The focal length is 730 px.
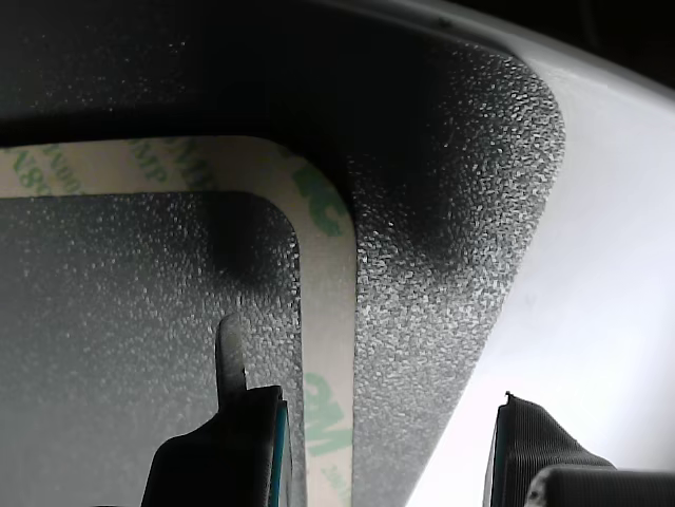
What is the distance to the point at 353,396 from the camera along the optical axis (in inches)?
6.51

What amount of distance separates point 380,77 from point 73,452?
12.1cm

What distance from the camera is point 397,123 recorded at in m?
0.135

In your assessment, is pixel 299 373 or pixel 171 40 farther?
pixel 299 373

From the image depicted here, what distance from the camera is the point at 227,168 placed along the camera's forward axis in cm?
13.6

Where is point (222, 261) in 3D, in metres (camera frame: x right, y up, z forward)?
(-0.026, 0.002, 0.146)

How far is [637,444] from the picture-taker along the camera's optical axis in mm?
182

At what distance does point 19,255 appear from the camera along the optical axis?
0.470 ft

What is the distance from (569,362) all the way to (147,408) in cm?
10.1

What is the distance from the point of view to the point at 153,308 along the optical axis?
0.495ft

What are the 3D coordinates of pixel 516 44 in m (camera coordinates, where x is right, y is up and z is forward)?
(0.031, 0.042, 0.128)

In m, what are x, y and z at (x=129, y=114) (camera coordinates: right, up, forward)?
(-0.042, 0.030, 0.131)

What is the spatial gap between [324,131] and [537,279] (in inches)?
2.22

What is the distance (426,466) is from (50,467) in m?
0.101

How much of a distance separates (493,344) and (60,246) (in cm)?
9.8

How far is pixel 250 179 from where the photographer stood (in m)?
0.137

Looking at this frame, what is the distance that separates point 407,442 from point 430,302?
40mm

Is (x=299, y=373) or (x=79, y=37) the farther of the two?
(x=299, y=373)

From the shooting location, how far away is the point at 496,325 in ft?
0.521

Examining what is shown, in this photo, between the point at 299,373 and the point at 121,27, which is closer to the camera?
the point at 121,27

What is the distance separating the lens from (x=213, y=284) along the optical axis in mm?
148
